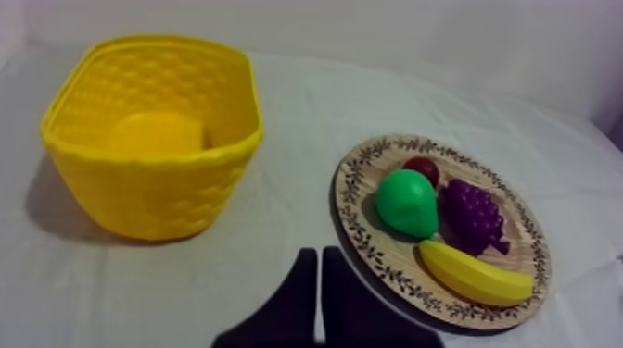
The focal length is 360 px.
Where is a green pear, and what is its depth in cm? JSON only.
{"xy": [406, 204], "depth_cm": 36.5}
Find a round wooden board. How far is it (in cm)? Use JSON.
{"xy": [527, 242], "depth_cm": 43.3}
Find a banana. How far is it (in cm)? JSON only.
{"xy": [475, 272], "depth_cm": 32.7}
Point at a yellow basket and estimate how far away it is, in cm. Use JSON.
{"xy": [153, 130], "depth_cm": 41.8}
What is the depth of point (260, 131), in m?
0.282
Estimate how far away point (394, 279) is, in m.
0.337
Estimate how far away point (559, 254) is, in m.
0.444
